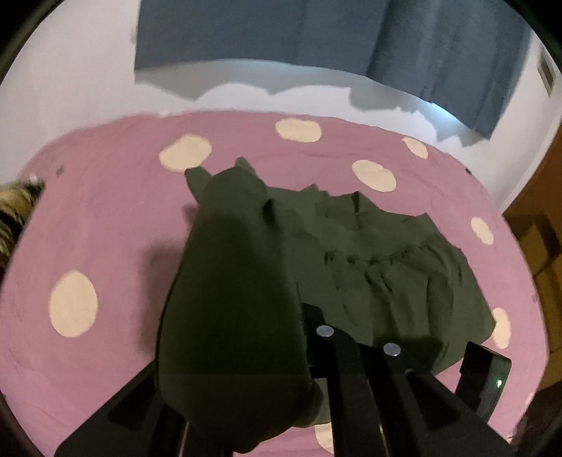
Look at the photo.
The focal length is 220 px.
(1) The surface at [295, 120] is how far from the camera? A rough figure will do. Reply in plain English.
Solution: The surface at [295, 120] appears at a camera distance of 0.46 m.
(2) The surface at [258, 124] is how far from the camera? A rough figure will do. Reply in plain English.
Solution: The surface at [258, 124] appears at a camera distance of 0.44 m.
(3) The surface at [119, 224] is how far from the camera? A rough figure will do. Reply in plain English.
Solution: The surface at [119, 224] appears at a camera distance of 0.26 m.
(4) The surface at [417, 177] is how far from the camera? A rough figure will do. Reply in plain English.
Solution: The surface at [417, 177] appears at a camera distance of 0.44 m.
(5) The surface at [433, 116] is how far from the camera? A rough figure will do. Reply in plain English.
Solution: The surface at [433, 116] appears at a camera distance of 0.65 m.
